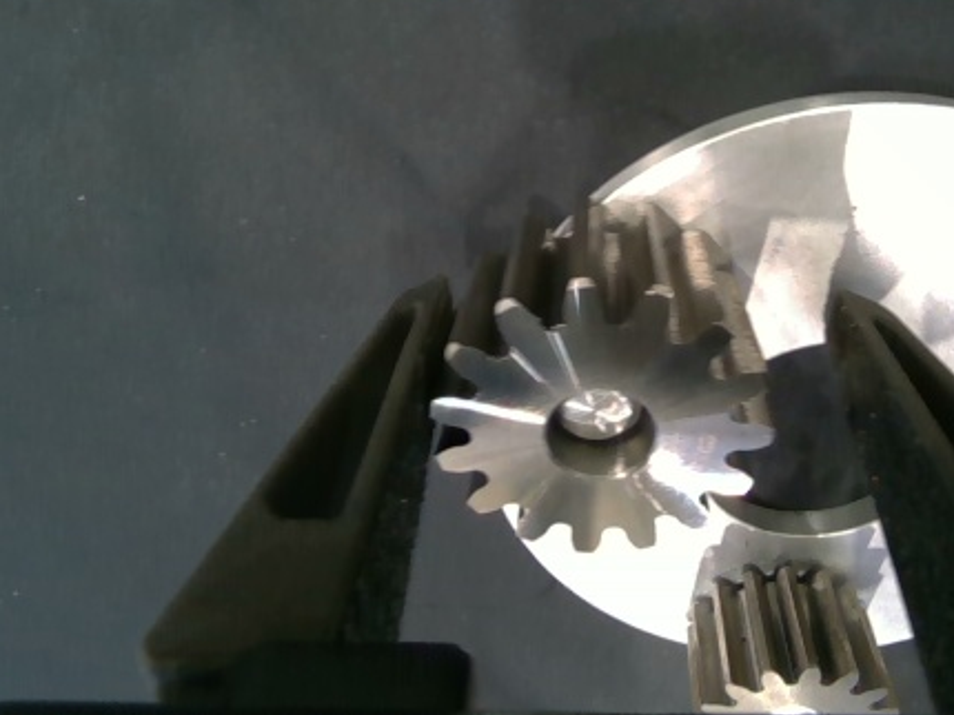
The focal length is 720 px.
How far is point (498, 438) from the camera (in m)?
0.102
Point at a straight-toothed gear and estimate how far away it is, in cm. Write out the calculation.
Location: (786, 660)
Edge pixels: (691, 639), (873, 639)
Span in pixels = 873 - 691 = 182 px
True span ≈ 3.9 cm
Distance = focal length * true span / span in pixels = 720 * 3.9 / 182 = 15.4 cm
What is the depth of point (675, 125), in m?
0.118
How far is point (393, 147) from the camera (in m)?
0.122
